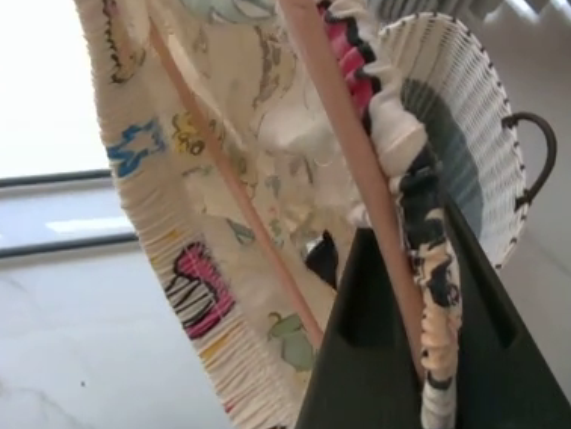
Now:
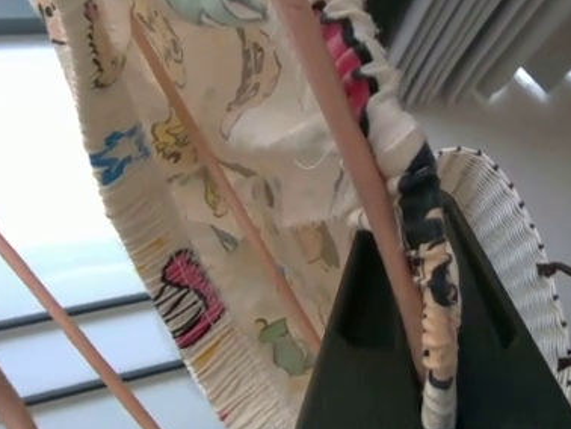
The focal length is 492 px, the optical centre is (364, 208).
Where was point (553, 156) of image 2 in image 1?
[541, 81]
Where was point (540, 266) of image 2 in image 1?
[504, 120]
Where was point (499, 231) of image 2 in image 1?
[471, 100]
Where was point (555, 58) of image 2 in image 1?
out of view
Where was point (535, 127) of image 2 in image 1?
[525, 53]
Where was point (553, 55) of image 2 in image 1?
out of view
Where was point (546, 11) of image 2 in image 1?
out of view
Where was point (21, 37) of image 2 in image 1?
out of view
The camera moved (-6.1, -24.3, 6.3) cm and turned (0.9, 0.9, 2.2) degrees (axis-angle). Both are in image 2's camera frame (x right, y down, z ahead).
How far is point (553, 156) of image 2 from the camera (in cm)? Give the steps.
In image 1: (541, 81)
Lens distortion: small
Corrected for the turn = (541, 81) rotated by (-0.9, -0.9, -2.2) degrees = (527, 83)
Shift in y = 83 - 156 = -73 px
Pixels from centre = 83 - 208 = -125 px
Depth = (focal length * move down - pixels from centre * move ahead) / shift = (492 * (-24.3) - (-125) * 6.3) / (-73) = (-11955.6 - (-787.5)) / (-73) = -11168.1 / (-73) = 153.0 cm
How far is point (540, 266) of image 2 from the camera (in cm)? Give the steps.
In image 1: (504, 120)
Lens distortion: small
Corrected for the turn = (504, 120) rotated by (-0.9, -0.9, -2.2) degrees = (492, 123)
Shift in y = 123 - 266 = -143 px
Pixels from centre = 123 - 208 = -85 px
Depth = (focal length * move down - pixels from centre * move ahead) / shift = (492 * (-24.3) - (-85) * 6.3) / (-143) = (-11955.6 - (-535.5)) / (-143) = -11420.1 / (-143) = 79.9 cm
